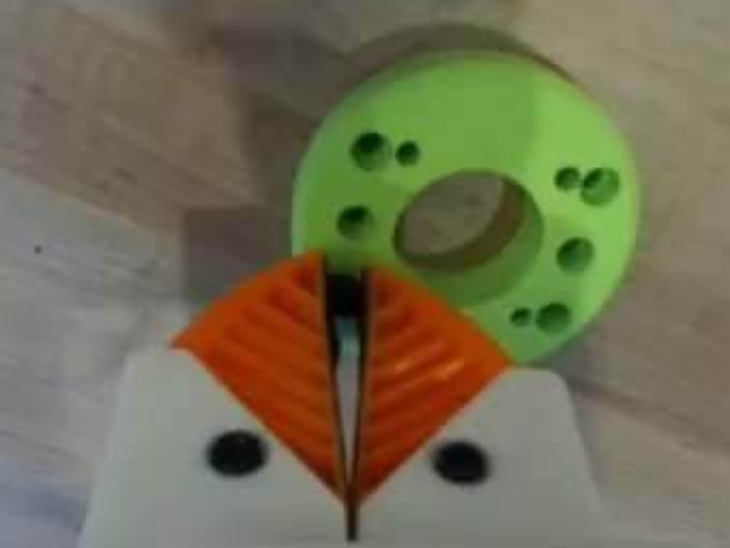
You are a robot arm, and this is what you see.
**Tell me the distance between the camera and the spot at (x=400, y=9). I need it in cm.**
I'd estimate 19.1 cm.

**Compute the depth of the spot at (x=76, y=235) in camera coordinates. I need it in cm.**
I'd say 20.9 cm.

**What's the as-the-crow-flies distance from the spot at (x=400, y=9) to the spot at (x=144, y=95), in cm?**
approx 6.7 cm

**how far apart the spot at (x=209, y=172) and the spot at (x=527, y=301)
I need it in cm.**
I'd say 9.1 cm.

**Give an estimate of the distance between the spot at (x=213, y=121) and the spot at (x=76, y=235). I need it in cm.**
Close to 5.0 cm.

**How much distance separates the camera from the spot at (x=63, y=117), in cm?**
The spot at (x=63, y=117) sits about 19.4 cm away.

